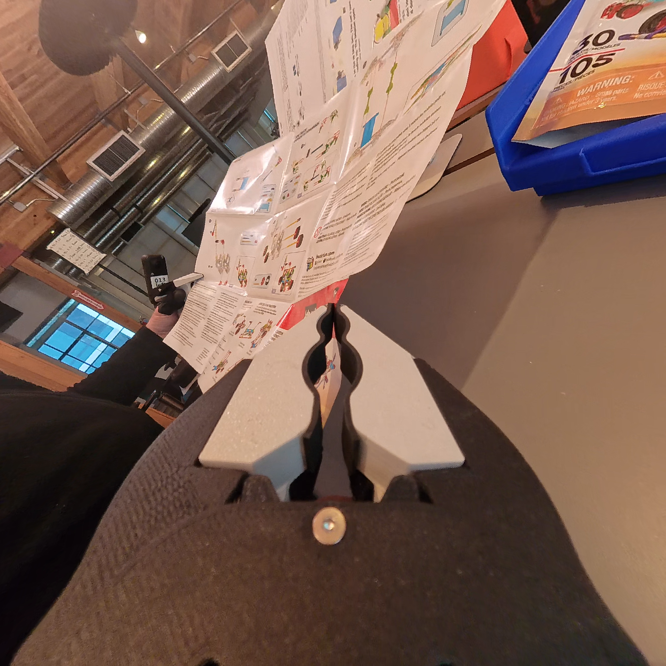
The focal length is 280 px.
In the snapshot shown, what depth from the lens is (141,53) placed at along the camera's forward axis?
3.955 metres

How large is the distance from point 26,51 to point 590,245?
4853 mm

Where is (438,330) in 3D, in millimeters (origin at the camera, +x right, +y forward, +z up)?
(104, 275, 2)

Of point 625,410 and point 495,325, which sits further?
point 495,325

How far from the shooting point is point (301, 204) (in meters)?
0.282

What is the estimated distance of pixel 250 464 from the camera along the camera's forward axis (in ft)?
0.207

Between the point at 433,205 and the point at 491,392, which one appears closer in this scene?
the point at 491,392

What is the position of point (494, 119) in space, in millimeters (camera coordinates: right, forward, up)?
(144, 249, 190)

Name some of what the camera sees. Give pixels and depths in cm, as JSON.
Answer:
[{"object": "blue bin", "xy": [576, 145], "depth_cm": 21.7}, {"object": "orange printed pack", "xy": [595, 83], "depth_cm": 21.9}]

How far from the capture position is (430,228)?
15.64 inches

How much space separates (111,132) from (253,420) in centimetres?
641.2

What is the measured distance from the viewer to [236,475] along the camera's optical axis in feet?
0.200

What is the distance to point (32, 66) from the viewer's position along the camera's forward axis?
9.425 feet

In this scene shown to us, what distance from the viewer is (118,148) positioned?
3902mm

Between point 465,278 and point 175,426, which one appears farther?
point 465,278

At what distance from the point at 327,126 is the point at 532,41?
1277mm

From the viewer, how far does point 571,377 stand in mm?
175

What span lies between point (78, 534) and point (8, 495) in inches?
2.53
